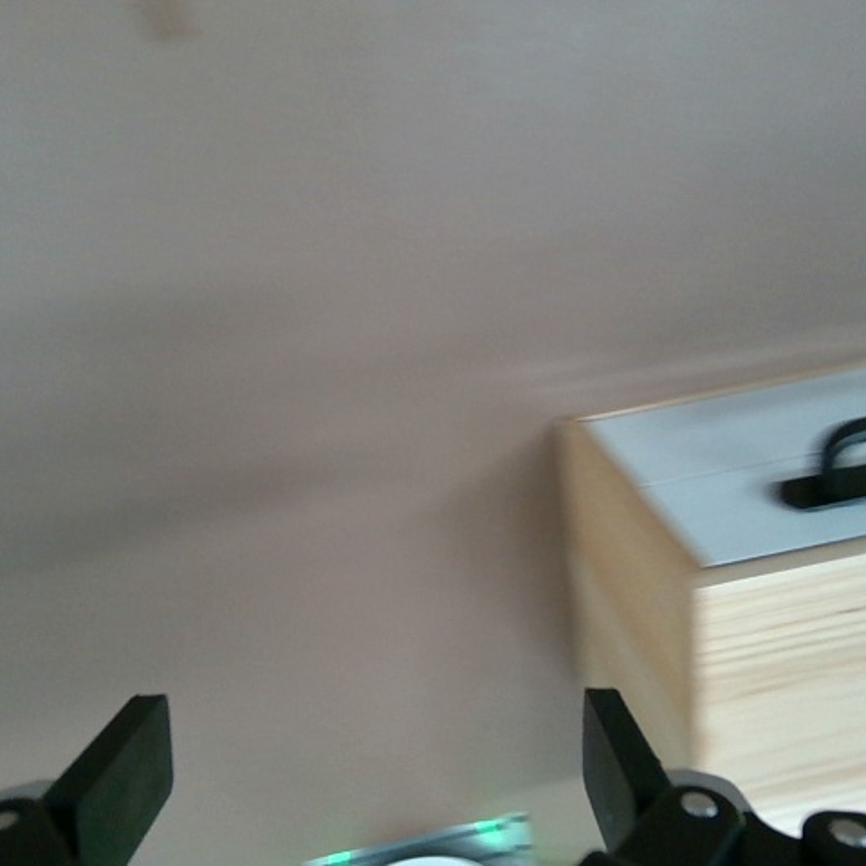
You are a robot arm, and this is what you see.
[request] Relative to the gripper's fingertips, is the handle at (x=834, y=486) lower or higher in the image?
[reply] higher
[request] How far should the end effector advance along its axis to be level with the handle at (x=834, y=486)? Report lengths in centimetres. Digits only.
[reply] 17.1
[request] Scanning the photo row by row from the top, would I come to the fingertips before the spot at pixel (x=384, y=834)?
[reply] yes
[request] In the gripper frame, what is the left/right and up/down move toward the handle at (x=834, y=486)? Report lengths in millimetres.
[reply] right by 206; up by 26
